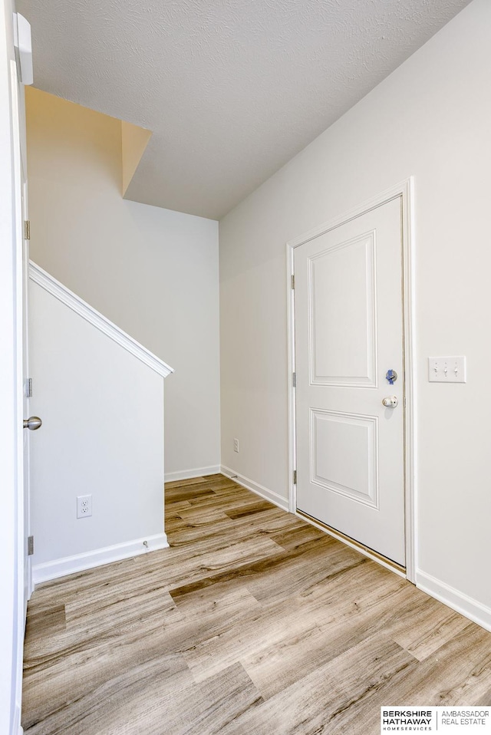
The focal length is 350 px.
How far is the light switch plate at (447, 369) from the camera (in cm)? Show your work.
Edges: (428, 369), (466, 369)
Real span ≈ 17.0 cm
Apparent span = 466 - 428 = 38 px
Depth = focal length × real span / apparent span = 350 × 17.0 / 38 = 156.6 cm
